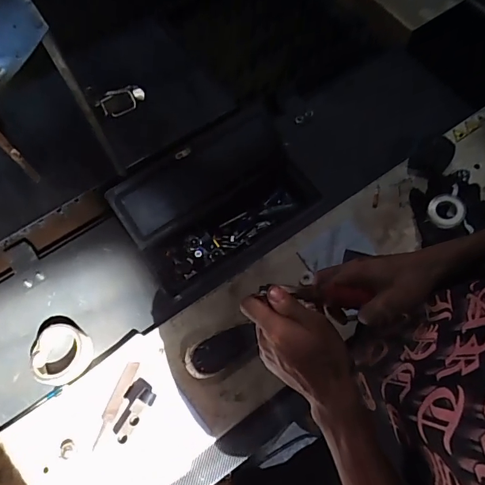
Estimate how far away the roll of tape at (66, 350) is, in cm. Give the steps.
Edge pixels: (61, 322), (61, 386)
Physical size ≈ 11.1 cm
Size in pixels = 386 - 322 = 64 px
Focal length ≈ 430 px
Depth = focal length * physical size / size in pixels = 430 * 11.1 / 64 = 74.6 cm
